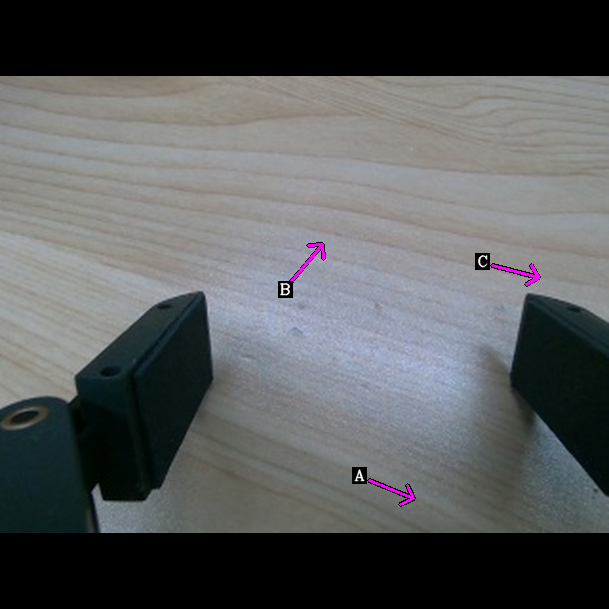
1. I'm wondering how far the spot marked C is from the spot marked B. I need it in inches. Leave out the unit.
2.4
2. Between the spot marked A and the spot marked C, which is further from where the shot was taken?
spot marked C
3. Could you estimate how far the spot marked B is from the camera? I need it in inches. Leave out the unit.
4.7
